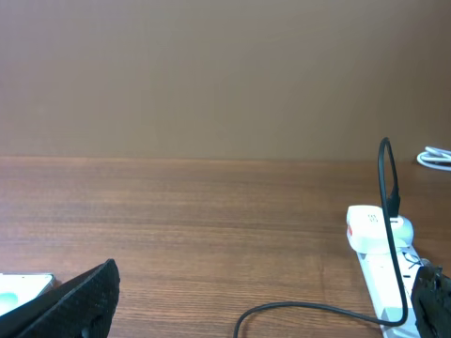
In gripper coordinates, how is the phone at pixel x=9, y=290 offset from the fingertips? 269 mm to the left, 176 mm down, 160 mm forward
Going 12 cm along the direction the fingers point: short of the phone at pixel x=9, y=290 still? Yep
